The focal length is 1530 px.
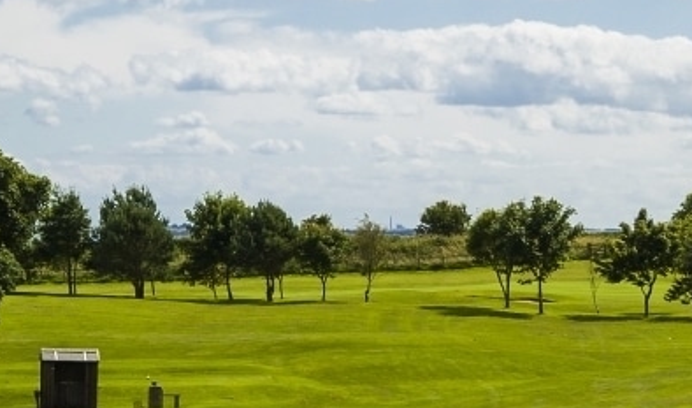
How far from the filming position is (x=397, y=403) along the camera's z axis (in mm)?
78507

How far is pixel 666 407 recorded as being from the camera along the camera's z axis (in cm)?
7288

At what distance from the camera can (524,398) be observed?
76.9m

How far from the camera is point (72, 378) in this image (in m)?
76.2

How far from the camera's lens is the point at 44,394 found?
75.5m

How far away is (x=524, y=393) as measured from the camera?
79690 millimetres
